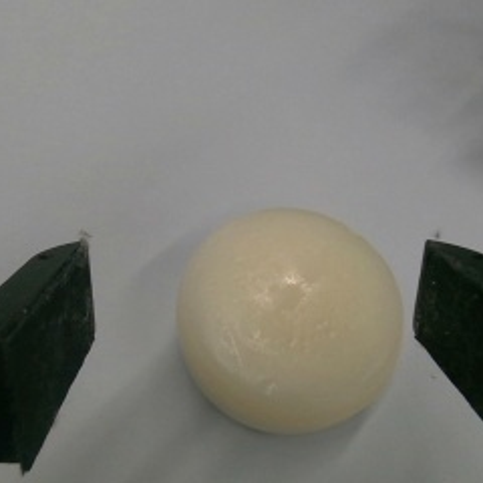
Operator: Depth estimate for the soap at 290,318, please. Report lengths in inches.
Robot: 4.5 in
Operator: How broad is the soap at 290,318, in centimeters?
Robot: 6.3 cm
